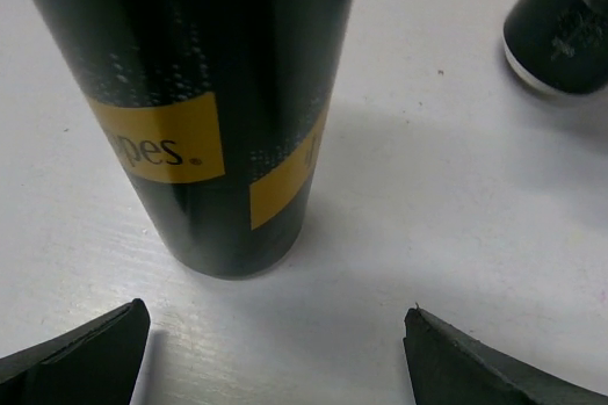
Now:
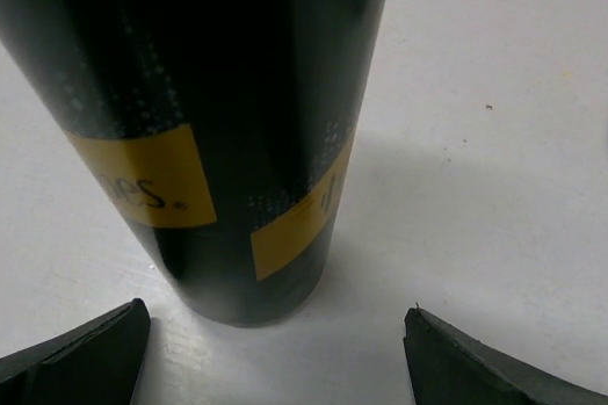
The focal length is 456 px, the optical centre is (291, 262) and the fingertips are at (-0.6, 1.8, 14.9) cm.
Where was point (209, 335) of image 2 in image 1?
[202, 290]
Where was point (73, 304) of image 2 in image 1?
[74, 270]
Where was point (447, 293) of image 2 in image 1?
[411, 241]
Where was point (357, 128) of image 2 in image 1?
[332, 93]
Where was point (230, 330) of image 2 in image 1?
[221, 283]
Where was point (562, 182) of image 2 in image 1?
[505, 137]
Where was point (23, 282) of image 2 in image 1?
[23, 252]
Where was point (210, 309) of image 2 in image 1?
[204, 263]
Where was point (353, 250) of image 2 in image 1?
[328, 206]
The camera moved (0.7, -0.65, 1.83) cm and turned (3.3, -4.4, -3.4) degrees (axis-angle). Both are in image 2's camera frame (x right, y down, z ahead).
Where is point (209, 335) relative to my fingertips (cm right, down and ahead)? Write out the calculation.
Match in image 1: (202, 290)
Lens distortion: small
Without the rotation = (202, 290) rotated by (-3.3, 4.4, 3.4) degrees = (235, 312)
Disparity in x = 235 - 209 = 26 px
Pixels from centre = 235 - 291 = -56 px
Depth = (focal length * move right - pixels from centre * move ahead) / disparity = (456 * 0.7 - (-56) * 1.83) / 26 = (319.2 - (-102.48)) / 26 = 421.68 / 26 = 16.2 cm
Right of the camera = (x - centre x) * depth / focal length = (209 - 291) * 16.2 / 456 = -2.9 cm
Down from the camera = (y - centre y) * depth / focal length = (335 - 262) * 16.2 / 456 = 2.6 cm
From the fingertips = (right, down, depth) - fingertips = (-2.9, 2.6, 16.2) - (-0.6, 1.8, 14.9) = (-2.3, 0.8, 1.3) cm
Would closing now pinch that exact spot? maybe
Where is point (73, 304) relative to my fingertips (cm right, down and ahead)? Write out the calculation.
Match in image 1: (74, 270)
Lens distortion: small
Without the rotation = (74, 270) rotated by (-3.3, 4.4, 3.4) degrees = (114, 284)
Disparity in x = 114 - 73 = 41 px
Pixels from centre = 114 - 291 = -177 px
Depth = (focal length * move right - pixels from centre * move ahead) / disparity = (456 * 0.7 - (-177) * 1.83) / 41 = (319.2 - (-323.91)) / 41 = 643.11 / 41 = 15.7 cm
Right of the camera = (x - centre x) * depth / focal length = (73 - 291) * 15.7 / 456 = -7.5 cm
Down from the camera = (y - centre y) * depth / focal length = (304 - 262) * 15.7 / 456 = 1.4 cm
From the fingertips = (right, down, depth) - fingertips = (-7.5, 1.4, 15.7) - (-0.6, 1.8, 14.9) = (-6.9, -0.4, 0.8) cm
Would closing now pinch that exact spot? no
